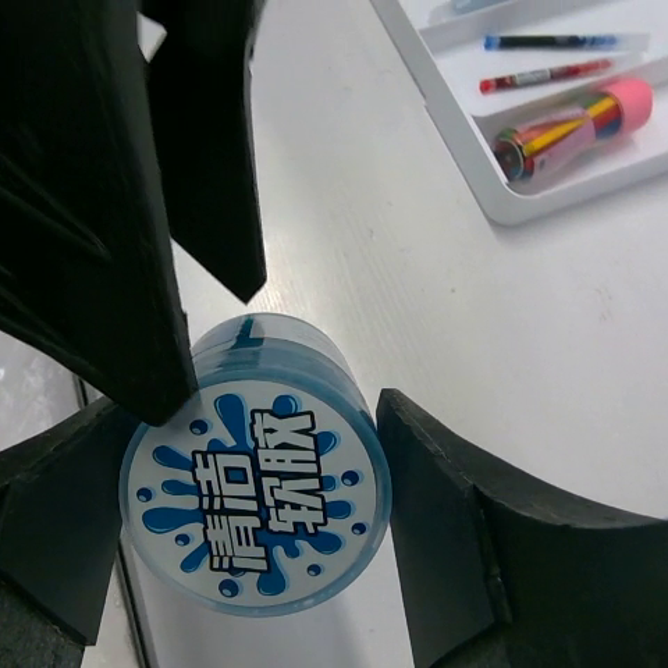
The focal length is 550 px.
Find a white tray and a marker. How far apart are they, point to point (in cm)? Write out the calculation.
White tray: at (444, 56), depth ≈ 48.1 cm
Marker: at (494, 42), depth ≈ 47.8 cm
Difference in the image plane ≈ 4.5 cm
Depth difference = 48.1 - 47.8 = 0.3 cm
Total distance = √(difference in the image plane² + depth difference²) = √(4.5² + 0.3²) = 4.5 cm
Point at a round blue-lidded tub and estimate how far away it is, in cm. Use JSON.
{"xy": [256, 497], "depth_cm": 12.6}
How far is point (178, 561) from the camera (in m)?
0.13
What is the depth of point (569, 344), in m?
0.40
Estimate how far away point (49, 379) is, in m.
0.40
